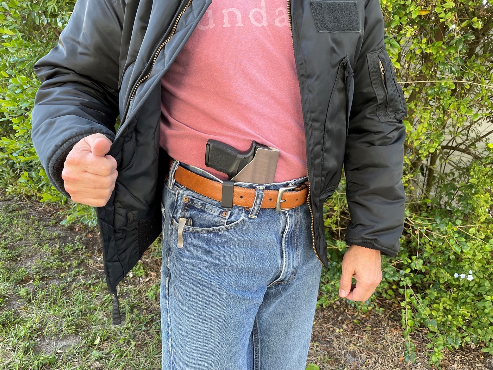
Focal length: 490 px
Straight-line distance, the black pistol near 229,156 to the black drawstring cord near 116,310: 48 cm.
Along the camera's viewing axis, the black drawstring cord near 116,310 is 115 cm out.
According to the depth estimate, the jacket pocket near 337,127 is 103 cm from the camera.
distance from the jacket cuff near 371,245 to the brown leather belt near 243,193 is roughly 33 cm
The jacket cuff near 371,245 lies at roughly 110 cm from the camera.
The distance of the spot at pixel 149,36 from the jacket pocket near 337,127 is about 42 cm.
